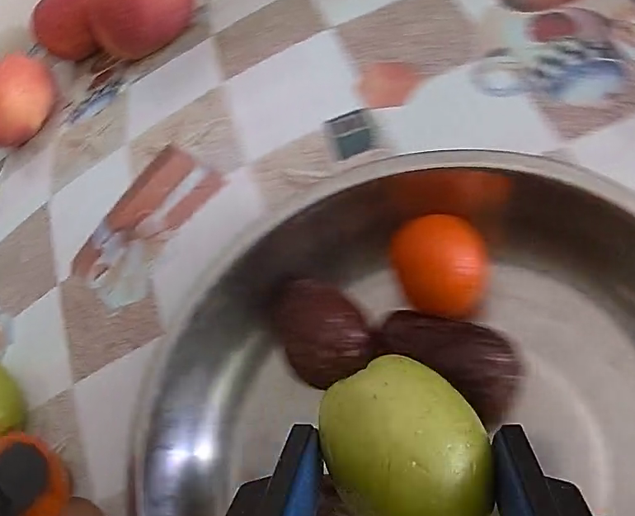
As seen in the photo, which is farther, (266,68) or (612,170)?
(266,68)

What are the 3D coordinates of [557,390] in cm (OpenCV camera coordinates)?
(8.5, 4.7, 16.2)

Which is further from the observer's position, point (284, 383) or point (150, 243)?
point (150, 243)

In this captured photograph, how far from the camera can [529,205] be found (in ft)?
0.566

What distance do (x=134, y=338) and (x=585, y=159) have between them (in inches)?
8.78

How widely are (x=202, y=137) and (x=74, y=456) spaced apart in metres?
0.178

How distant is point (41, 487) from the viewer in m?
0.130

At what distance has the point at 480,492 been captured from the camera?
97mm

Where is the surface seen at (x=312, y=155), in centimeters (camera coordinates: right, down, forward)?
(-0.3, -4.8, 23.8)

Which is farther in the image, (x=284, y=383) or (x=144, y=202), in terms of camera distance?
(x=144, y=202)

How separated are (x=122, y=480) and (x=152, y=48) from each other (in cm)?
27.0

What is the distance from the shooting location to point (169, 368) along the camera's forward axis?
0.613 ft

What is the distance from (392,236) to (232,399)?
0.300 ft

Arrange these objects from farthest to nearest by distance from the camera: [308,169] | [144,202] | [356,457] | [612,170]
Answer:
[144,202]
[308,169]
[612,170]
[356,457]

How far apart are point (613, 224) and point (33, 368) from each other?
0.296m

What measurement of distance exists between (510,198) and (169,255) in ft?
0.528

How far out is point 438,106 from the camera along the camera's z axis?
226 millimetres

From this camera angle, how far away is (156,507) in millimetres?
170

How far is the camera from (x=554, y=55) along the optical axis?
213 millimetres

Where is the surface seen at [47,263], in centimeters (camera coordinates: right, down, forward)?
(-16.6, 0.0, 27.9)

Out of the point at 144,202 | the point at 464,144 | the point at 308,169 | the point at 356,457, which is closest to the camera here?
the point at 356,457

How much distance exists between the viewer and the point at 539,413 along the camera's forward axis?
16.2 cm

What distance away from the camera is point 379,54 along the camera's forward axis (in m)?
0.246
